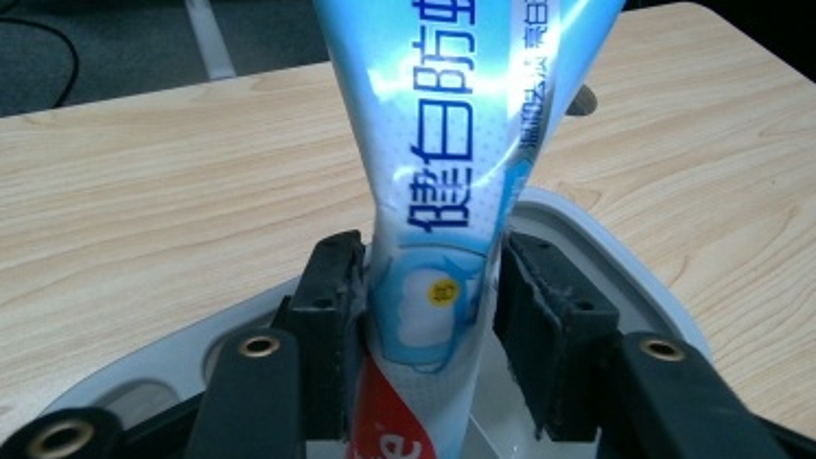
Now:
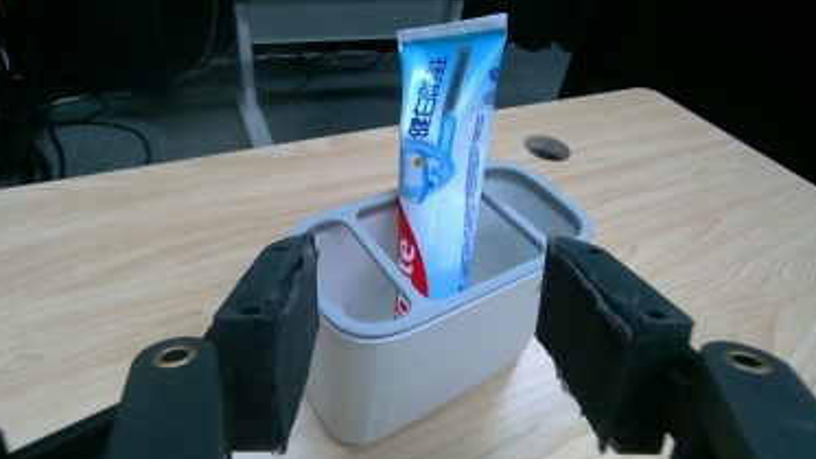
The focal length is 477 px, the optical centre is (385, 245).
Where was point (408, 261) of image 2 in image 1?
hidden
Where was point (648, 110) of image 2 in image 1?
[698, 36]
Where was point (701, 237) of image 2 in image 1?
[774, 238]
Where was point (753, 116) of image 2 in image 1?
[790, 34]
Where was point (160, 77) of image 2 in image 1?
out of view
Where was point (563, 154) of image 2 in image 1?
[589, 106]
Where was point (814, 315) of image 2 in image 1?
out of view
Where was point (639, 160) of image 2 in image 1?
[689, 115]
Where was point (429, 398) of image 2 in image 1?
out of view
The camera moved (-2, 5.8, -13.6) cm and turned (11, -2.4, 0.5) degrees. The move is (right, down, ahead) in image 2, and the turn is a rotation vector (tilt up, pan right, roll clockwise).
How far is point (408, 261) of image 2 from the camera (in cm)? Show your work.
In image 1: hidden, so can't triangulate
Depth ≈ 24.0 cm
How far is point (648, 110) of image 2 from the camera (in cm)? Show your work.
In image 1: (698, 36)
Lens distortion: small
With the camera's turn undone = (698, 36) rotated by (-11, 2.4, -0.5) degrees = (705, 131)
Shift in x = 705 − 648 = 57 px
Pixels from centre = 705 − 385 = 320 px
Depth = (focal length × move right − pixels from centre × move ahead) ÷ shift = (477 × (-2) − 320 × (-13.6)) ÷ 57 = (-954 − (-4352)) ÷ 57 = 3398 ÷ 57 = 59.6 cm
